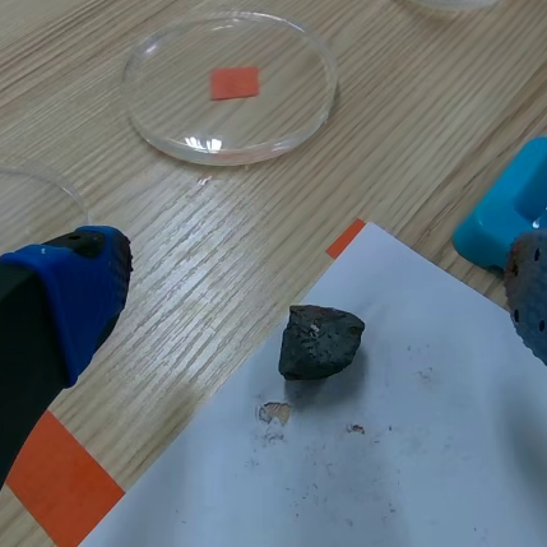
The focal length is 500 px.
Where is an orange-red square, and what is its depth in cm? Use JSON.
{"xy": [236, 82], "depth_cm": 21.9}
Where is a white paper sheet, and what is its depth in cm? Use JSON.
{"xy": [480, 450], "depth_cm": 13.9}
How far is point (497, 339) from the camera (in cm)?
15.6
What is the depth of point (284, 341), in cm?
14.2
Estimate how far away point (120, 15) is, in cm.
24.7
